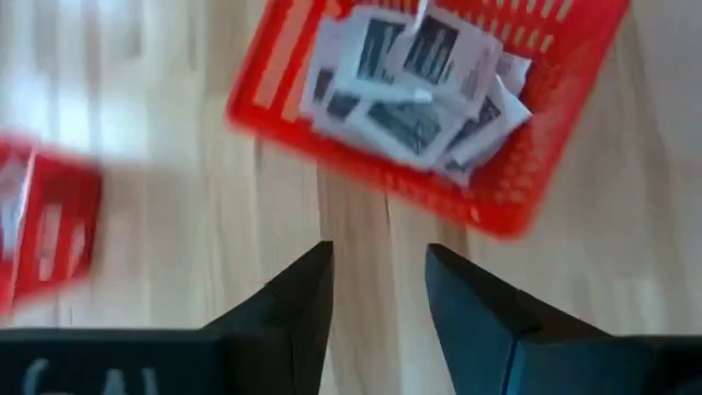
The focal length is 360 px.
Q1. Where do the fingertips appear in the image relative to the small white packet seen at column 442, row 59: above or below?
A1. below

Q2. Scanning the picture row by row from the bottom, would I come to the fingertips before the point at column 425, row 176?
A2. yes

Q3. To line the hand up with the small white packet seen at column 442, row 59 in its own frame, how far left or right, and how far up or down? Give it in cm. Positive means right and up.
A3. 4, 6

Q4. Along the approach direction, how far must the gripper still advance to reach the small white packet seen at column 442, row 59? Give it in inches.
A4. 4

